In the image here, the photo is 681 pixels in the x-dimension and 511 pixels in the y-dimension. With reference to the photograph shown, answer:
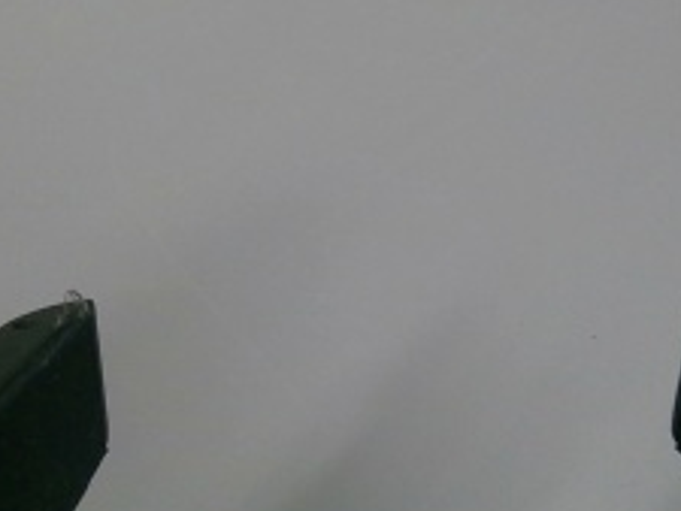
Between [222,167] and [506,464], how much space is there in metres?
0.133

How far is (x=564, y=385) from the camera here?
0.561 feet

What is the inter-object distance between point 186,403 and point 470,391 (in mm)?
74

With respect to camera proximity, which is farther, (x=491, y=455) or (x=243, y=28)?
(x=243, y=28)

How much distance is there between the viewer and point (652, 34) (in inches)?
10.71

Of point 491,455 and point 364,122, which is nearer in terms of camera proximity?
point 491,455

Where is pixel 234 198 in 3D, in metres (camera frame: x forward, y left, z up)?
(0.216, 0.035, 0.019)

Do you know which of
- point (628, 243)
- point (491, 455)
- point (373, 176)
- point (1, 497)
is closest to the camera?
point (1, 497)

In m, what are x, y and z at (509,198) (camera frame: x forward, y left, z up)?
(0.215, -0.054, 0.018)

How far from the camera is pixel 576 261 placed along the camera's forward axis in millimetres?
197

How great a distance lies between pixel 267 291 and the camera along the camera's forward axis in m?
0.191

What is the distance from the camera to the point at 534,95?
249mm

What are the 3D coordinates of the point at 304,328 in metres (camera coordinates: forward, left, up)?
(0.183, 0.010, -0.021)

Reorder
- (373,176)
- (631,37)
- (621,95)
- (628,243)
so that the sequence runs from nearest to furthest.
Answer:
(628,243), (373,176), (621,95), (631,37)

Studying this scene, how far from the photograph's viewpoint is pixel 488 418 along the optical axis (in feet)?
0.541

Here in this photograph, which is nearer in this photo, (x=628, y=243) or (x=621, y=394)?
(x=621, y=394)

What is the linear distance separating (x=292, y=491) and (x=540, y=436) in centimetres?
6.3

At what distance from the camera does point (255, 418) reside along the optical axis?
0.543 ft

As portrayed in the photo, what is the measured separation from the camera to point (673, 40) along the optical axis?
0.270 metres

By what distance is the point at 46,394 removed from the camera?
7.7 centimetres

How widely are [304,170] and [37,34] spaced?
0.147 m

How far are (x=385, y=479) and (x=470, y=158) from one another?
0.117 metres

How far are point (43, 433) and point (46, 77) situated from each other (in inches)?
8.79
